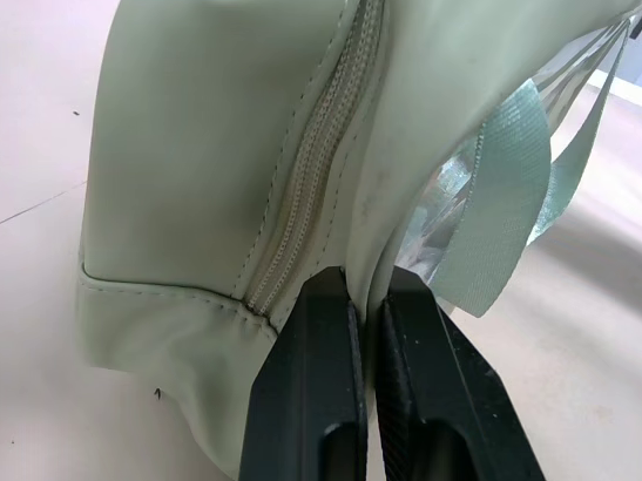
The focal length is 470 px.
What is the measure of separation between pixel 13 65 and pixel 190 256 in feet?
0.937

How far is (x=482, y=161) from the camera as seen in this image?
0.109 m

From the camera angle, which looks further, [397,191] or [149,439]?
[149,439]

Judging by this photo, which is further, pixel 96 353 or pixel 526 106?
pixel 96 353

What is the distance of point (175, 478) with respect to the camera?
14.7 centimetres

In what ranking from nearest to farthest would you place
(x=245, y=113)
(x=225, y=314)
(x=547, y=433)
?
(x=245, y=113) < (x=225, y=314) < (x=547, y=433)

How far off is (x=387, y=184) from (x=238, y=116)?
0.038 m

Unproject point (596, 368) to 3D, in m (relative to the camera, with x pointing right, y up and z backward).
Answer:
(0.138, -0.065, -0.229)

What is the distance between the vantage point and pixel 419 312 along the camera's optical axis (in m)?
0.071

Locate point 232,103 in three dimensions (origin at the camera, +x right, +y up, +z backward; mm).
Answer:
(-18, 28, -94)

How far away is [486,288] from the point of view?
142mm

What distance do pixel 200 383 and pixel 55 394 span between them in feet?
0.223

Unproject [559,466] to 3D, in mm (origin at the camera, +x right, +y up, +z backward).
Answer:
(97, -92, -185)

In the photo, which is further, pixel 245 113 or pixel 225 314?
pixel 225 314

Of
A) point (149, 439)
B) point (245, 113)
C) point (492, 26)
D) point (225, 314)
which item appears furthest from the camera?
point (149, 439)

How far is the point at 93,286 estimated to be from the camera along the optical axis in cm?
11.9

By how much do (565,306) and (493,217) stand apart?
16.9cm

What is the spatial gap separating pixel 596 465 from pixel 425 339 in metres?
0.177

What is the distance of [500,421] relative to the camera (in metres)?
0.061

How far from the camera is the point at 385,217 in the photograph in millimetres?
74

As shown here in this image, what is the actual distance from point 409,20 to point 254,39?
29mm

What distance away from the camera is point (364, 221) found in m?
0.078

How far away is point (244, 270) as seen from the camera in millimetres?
113
